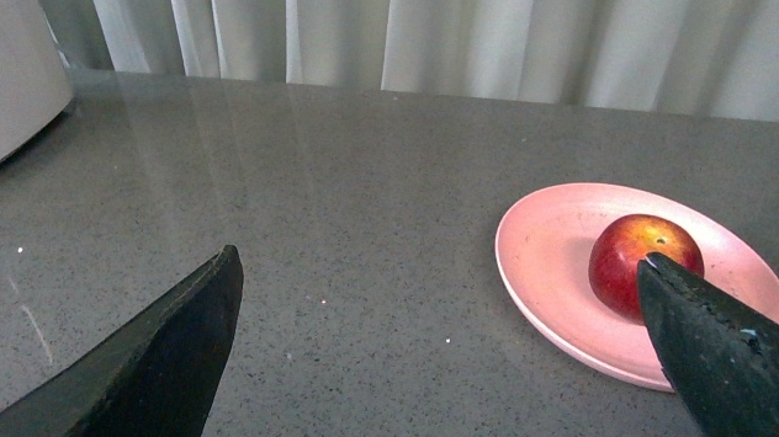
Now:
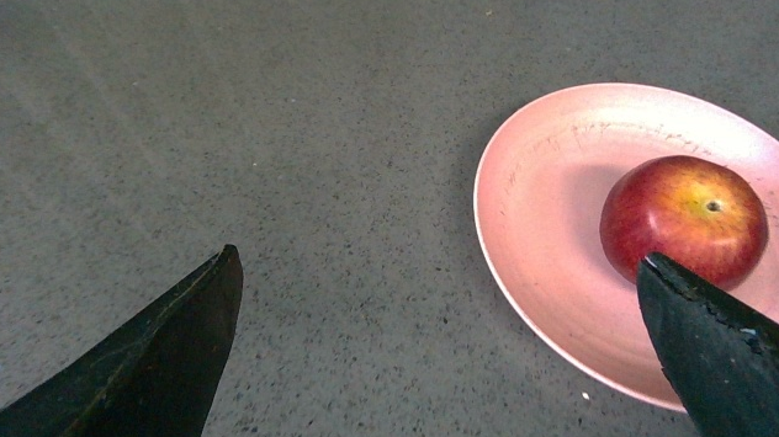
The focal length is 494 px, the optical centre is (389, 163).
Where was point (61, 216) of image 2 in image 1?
[199, 218]
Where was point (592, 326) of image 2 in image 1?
[577, 336]
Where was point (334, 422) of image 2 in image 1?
[376, 364]
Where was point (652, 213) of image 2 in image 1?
[618, 242]
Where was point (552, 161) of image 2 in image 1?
[560, 233]
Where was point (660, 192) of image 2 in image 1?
[623, 229]
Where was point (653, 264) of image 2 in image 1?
on the gripper
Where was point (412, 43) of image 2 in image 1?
[463, 152]
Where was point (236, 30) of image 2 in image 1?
[336, 129]
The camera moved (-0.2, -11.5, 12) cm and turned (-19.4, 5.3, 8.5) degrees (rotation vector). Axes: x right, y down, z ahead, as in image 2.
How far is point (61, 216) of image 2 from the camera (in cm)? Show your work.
Match in image 1: (199, 218)
Lens distortion: small
Without the rotation = (199, 218) rotated by (19.4, -5.3, -8.5) degrees = (140, 81)
Shift in y = 81 − 216 = -135 px
Pixels from centre = 81 − 163 = -82 px
Depth = (focal length × move down − pixels from centre × move ahead) / shift = (494 × (-11.5) − (-82) × 12) / (-135) = (-5681 − (-984)) / (-135) = -4697 / (-135) = 34.8 cm
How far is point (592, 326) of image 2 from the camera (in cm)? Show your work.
Match in image 1: (577, 336)
Lens distortion: small
Without the rotation = (577, 336) rotated by (19.4, -5.3, -8.5) degrees = (528, 136)
Shift in y = 136 − 326 = -190 px
Pixels from centre = 136 − 163 = -27 px
Depth = (focal length × move down − pixels from centre × move ahead) / shift = (494 × (-11.5) − (-27) × 12) / (-190) = (-5681 − (-324)) / (-190) = -5357 / (-190) = 28.2 cm
